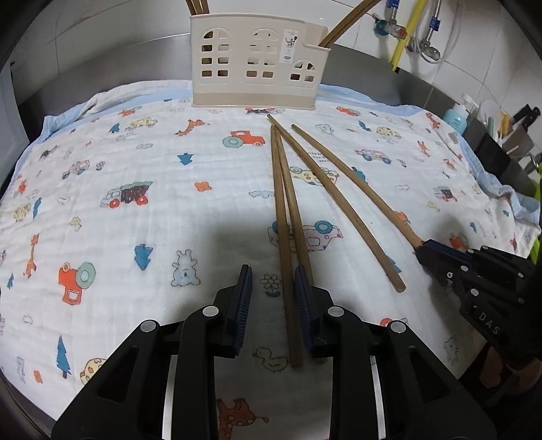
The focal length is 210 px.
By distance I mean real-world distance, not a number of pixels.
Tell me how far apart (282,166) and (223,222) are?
3.16 inches

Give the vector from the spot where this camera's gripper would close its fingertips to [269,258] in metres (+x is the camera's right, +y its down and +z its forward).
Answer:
(-0.002, -0.008, 0.007)

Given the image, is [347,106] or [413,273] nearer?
[413,273]

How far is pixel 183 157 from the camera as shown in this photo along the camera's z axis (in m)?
0.187

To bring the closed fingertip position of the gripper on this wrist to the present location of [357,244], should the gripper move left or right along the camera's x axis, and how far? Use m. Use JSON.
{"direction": "right", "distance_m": 0.065}

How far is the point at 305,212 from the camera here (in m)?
0.164

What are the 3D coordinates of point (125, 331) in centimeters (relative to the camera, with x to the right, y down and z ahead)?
(-9.1, 6.9, 9.0)

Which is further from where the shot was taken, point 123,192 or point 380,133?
point 380,133

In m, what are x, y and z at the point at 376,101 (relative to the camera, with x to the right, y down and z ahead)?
(0.262, -0.300, 0.424)

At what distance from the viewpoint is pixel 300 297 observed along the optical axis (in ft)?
0.306

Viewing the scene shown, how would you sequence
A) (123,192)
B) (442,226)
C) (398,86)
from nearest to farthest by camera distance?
(123,192) < (442,226) < (398,86)

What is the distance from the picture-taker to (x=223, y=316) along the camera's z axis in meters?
0.076

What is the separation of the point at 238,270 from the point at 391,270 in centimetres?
11.3

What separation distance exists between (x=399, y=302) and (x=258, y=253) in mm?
111

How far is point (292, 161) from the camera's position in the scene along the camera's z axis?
201 millimetres

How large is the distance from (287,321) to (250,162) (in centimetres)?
14.2

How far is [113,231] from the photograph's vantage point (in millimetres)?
128

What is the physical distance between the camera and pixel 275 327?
0.361 feet

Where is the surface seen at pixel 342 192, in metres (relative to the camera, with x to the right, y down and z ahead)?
(0.063, -0.025, 0.184)

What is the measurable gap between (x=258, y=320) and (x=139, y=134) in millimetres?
251

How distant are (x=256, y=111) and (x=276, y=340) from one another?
0.271m

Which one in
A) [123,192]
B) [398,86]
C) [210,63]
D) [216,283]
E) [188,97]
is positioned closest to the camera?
[216,283]

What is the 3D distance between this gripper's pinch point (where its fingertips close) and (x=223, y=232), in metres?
0.045

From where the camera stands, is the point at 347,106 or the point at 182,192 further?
the point at 347,106

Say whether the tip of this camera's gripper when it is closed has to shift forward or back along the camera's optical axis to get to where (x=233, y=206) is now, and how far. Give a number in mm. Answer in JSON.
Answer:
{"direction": "forward", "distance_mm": 29}

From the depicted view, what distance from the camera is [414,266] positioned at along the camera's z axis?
0.477 ft

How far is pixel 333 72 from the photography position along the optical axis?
1.166 feet
